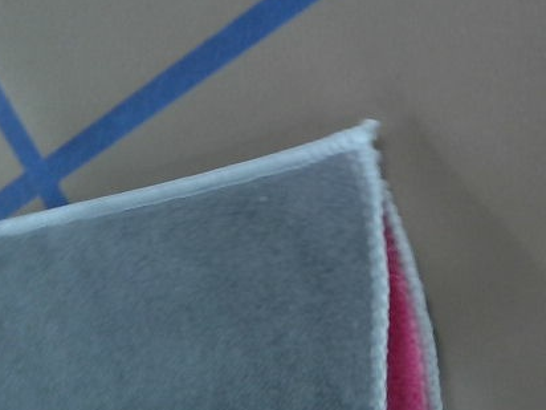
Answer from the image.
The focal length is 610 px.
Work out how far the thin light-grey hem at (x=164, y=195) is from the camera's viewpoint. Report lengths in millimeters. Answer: 210 mm
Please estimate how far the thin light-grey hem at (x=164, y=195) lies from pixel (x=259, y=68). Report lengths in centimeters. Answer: 5.4 cm
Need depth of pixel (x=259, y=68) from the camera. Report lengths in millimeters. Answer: 189 mm
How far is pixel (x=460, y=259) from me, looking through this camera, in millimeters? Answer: 179 mm
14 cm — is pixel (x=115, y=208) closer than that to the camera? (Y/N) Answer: N
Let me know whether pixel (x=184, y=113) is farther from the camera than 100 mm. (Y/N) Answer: Y
